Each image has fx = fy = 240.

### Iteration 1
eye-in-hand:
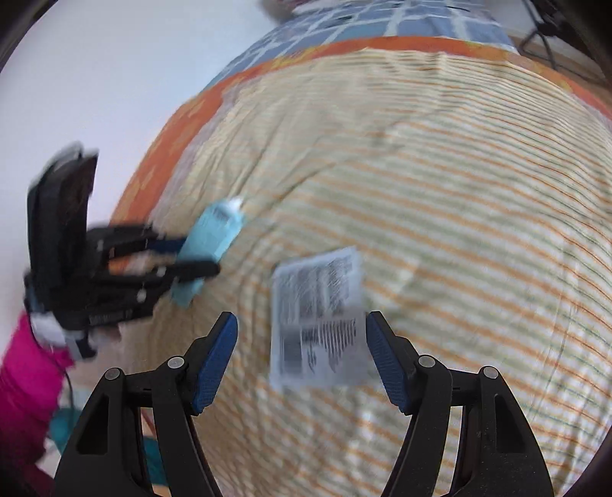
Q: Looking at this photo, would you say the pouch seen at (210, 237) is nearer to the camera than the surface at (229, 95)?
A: Yep

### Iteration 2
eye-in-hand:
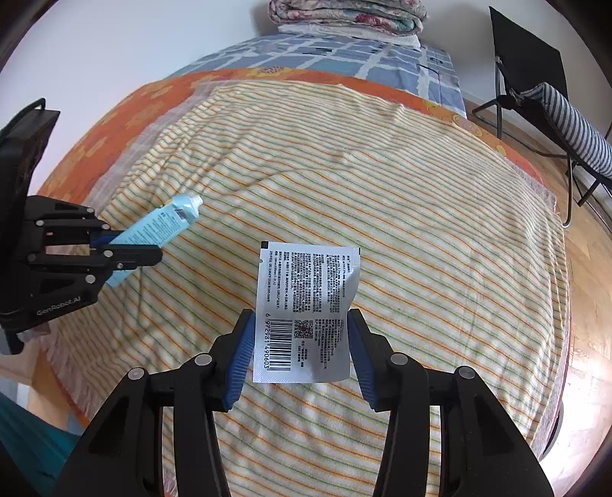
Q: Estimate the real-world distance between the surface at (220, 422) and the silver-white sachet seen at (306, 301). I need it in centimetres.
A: 9.8 cm
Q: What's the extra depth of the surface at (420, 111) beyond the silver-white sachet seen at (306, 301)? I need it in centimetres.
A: 16.7 cm
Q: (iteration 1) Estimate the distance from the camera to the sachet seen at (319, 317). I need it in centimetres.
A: 12.9 cm
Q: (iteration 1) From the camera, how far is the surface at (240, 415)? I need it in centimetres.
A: 13.0 cm
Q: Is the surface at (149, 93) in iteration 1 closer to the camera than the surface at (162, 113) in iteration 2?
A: Nope
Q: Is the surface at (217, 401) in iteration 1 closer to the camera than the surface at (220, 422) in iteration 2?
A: Nope
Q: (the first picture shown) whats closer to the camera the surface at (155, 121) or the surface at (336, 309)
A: The surface at (336, 309)
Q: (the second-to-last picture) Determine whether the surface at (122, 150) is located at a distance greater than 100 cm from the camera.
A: Nope
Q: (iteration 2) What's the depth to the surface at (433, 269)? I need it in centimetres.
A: 15.8 cm
